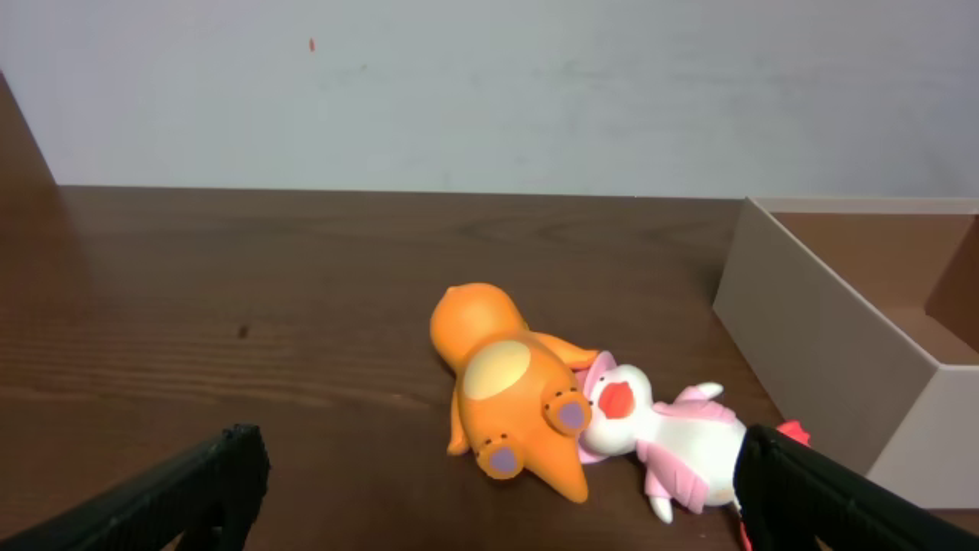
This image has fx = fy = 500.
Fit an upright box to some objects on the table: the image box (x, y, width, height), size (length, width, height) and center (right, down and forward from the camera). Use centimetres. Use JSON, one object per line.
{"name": "orange toy", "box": [431, 283, 167, 219], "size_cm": [11.8, 8.6, 7.2], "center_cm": [1.6, 6.4, 29.1]}

